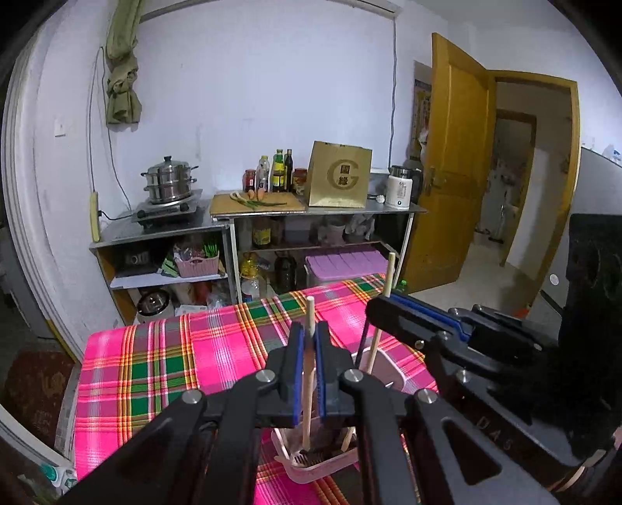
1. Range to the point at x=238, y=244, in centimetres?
134.3 centimetres
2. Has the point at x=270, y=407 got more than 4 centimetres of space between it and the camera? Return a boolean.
true
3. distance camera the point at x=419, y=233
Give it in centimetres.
145.7 centimetres
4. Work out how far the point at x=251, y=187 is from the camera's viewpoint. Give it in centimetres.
136.6 centimetres
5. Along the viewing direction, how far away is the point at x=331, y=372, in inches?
3.2 inches
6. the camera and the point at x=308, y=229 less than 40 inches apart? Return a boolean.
false
